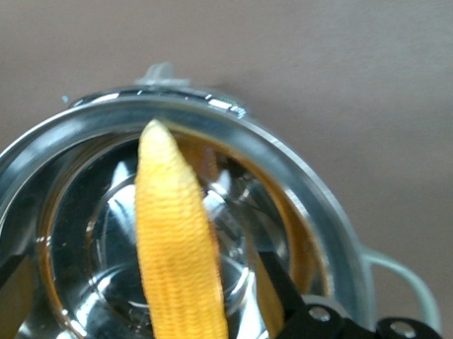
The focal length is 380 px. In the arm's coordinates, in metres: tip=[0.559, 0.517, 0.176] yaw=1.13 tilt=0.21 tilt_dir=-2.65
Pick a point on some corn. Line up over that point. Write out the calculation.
Corn: at (180, 246)
Where the gripper would land: (164, 229)
Gap right in the image: about 0.008 m
Gap up in the image: about -0.010 m
Image right, in the arm's axes = (cos(yaw), sin(yaw)) = (cos(1.13), sin(1.13)) = (0.427, 0.904)
Image up, in the arm's axes = (-sin(yaw), cos(yaw)) = (-0.904, 0.427)
Move = gap right * image right + gap up * image up = 0.008 * (0.427, 0.904) + (-0.010) * (-0.904, 0.427) = (0.012, 0.003) m
Target = tip + move = (0.559, 0.517) + (0.012, 0.003) = (0.571, 0.520) m
Length of the move = sqrt(0.012^2 + 0.003^2) = 0.012 m
Lined up before moving (within 0.02 m)? 0.012 < 0.02, so yes
